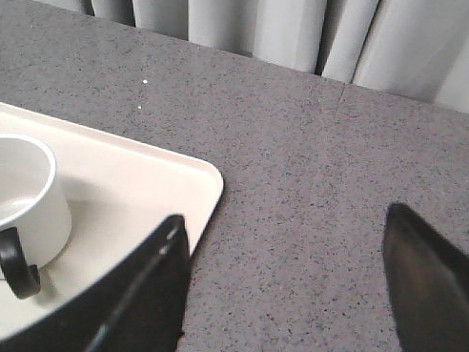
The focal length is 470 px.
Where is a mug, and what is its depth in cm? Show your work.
Position in the image: (26, 219)
Edge pixels: (26, 135), (26, 297)
Apparent size = 297 − 135 = 162 px
Actual size ≈ 12.9 cm
Distance from the camera = focal length × actual size ÷ apparent size = 470 × 12.9 ÷ 162 = 37.4 cm
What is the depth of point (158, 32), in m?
0.700
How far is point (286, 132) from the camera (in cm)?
55.8
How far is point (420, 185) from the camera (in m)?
0.519
